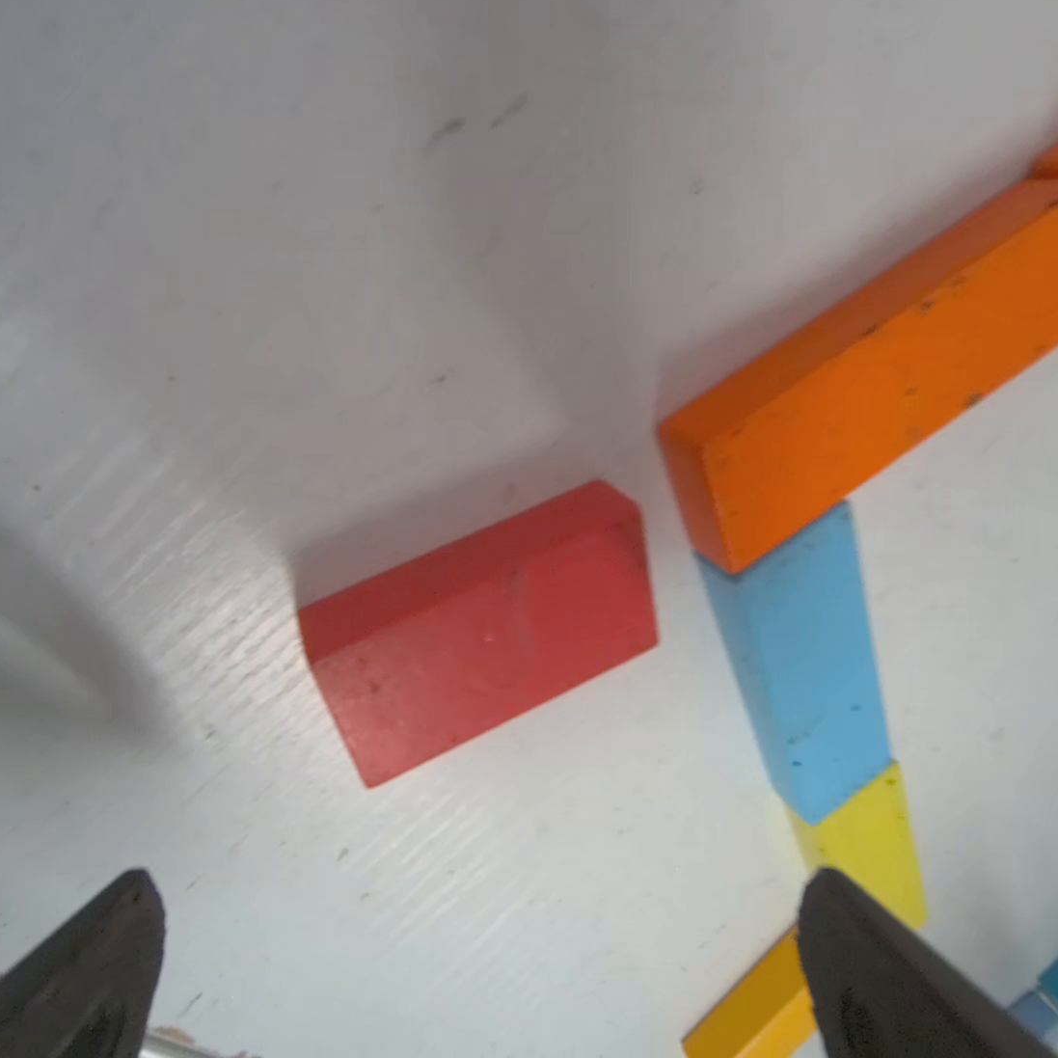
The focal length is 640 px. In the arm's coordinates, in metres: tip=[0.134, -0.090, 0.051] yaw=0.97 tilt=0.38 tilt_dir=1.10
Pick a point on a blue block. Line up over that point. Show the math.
Blue block: at (796, 662)
Spot straight below the gripper: (401, 765)
Gap right in the picture ~ 0.090 m
Gap up in the picture ~ 0.000 m
Picture right, in the arm's axes = (cos(yaw), sin(yaw)) = (cos(0.97), sin(0.97)) = (0.565, 0.825)
Picture up, in the arm's axes = (-sin(yaw), cos(yaw)) = (-0.825, 0.565)
Move = gap right * picture right + gap up * picture up = 0.090 * (0.565, 0.825) + 0.000 * (-0.825, 0.565) = (0.051, 0.074) m
New position = tip + move = (0.134, -0.090) + (0.051, 0.074) = (0.185, -0.016) m
Distance to move = sqrt(0.051**2 + 0.074**2) = 0.090 m
Lined up before moving (within 0.02 m)? 0.090 >= 0.02, so no
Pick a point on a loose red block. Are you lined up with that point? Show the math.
Loose red block: at (484, 633)
Spot straight below the gripper: (401, 765)
Gap right in the picture ~ 0.016 m
Gap up in the picture ~ 0.023 m
Picture right, in the arm's axes = (cos(yaw), sin(yaw)) = (cos(0.97), sin(0.97)) = (0.565, 0.825)
Picture up, in the arm's axes = (-sin(yaw), cos(yaw)) = (-0.825, 0.565)
Move = gap right * picture right + gap up * picture up = 0.016 * (0.565, 0.825) + 0.023 * (-0.825, 0.565) = (-0.010, 0.026) m
New position = tip + move = (0.134, -0.090) + (-0.010, 0.026) = (0.124, -0.064) m
Distance to move = sqrt((-0.010)**2 + 0.026**2) = 0.028 m
Lined up (within 0.02 m)? 0.028 >= 0.02, so no
